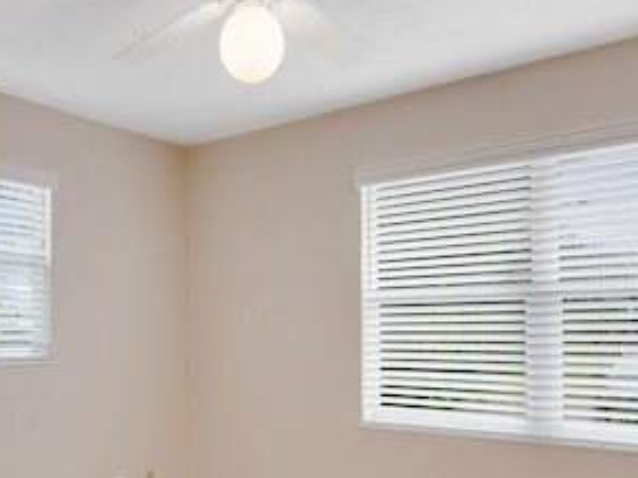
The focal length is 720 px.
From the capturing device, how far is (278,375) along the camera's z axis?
4.01 metres

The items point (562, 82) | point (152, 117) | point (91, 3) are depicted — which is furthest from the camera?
point (152, 117)

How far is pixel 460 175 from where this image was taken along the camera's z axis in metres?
3.53

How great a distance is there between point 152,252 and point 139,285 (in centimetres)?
22

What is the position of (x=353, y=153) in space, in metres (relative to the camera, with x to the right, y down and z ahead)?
(0.16, -0.43, 3.86)

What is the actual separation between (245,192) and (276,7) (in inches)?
82.9

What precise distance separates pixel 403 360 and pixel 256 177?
1.35 metres

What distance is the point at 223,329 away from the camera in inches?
167

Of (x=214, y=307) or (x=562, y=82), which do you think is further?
(x=214, y=307)

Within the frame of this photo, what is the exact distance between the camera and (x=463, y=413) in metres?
3.44

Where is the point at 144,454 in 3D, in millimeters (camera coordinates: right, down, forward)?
(-1017, 1255, 4024)

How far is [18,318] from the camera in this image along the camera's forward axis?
3.43 metres

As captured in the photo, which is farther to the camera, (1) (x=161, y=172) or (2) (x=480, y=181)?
(1) (x=161, y=172)

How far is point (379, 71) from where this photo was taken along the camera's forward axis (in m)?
3.37

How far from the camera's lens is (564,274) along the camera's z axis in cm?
323

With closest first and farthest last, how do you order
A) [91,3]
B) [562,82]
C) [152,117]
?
1. [91,3]
2. [562,82]
3. [152,117]

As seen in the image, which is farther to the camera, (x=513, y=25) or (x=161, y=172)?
(x=161, y=172)

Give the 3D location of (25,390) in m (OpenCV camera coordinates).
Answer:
(-1.46, 0.75, 3.38)

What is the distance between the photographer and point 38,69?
314cm

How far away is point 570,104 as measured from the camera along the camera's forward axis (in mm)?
3264

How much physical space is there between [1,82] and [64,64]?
1.39 ft

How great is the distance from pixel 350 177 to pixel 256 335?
1043 mm

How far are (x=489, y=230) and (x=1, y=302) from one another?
2.33m
